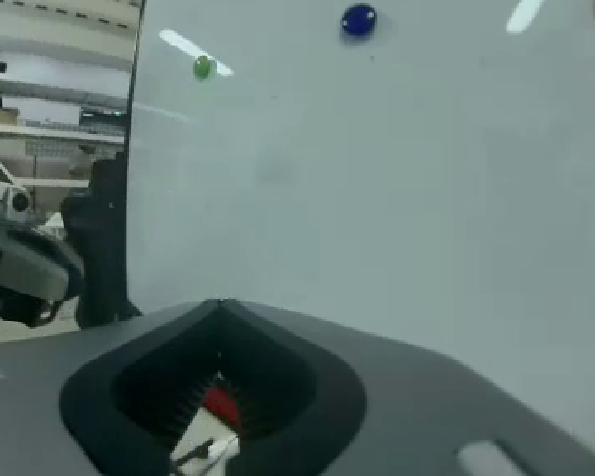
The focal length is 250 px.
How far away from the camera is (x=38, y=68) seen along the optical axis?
1.68 m

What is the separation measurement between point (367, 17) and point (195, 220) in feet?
0.95

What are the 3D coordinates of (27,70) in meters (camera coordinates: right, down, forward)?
(-3.623, -2.190, 1.590)

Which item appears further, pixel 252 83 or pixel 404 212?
pixel 252 83

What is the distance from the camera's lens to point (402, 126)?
17.5cm

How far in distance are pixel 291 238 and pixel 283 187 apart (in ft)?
0.16

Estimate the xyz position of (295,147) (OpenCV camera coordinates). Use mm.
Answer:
(0, -81, 220)

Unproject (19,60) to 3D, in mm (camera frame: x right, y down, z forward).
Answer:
(-3715, -2313, 1441)

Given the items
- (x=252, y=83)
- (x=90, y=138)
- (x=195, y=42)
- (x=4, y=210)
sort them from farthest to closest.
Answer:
(x=90, y=138), (x=195, y=42), (x=252, y=83), (x=4, y=210)

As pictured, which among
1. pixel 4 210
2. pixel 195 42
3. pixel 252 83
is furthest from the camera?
pixel 195 42

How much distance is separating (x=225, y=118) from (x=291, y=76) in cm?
9.4

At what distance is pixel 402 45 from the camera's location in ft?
0.52

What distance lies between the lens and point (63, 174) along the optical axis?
224.6cm

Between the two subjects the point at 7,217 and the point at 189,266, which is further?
the point at 189,266

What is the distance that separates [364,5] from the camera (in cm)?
15.8

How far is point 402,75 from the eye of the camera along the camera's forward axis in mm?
166

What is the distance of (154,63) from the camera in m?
0.32

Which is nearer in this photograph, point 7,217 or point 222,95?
point 7,217

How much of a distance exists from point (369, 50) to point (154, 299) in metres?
0.46

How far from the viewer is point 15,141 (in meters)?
1.59

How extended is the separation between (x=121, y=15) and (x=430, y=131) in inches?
113.75

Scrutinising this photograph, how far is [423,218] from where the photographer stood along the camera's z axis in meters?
0.18

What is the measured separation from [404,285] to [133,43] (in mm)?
3296
